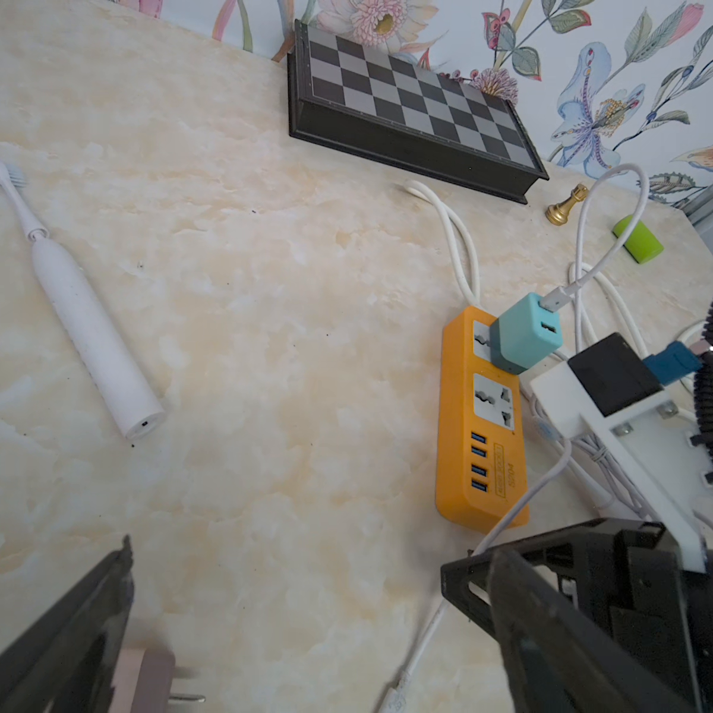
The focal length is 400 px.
**Question:** In a sideways sweep starting at the far left edge of the camera view, does the gripper line up with the teal adapter before or after its current spot?
**Answer:** after

**Question:** Should a stitched panorama frame go on the right or left edge to reveal more space on the side of the gripper opposite the teal adapter?
**Answer:** left

**Question:** To come at the power strip from its side facing the gripper, should you approach it from its left or right, in the camera's view?
**Answer:** left

**Question:** If the photo were rotated 180 degrees, which side would the power strip end up on, left or right?
**Answer:** left

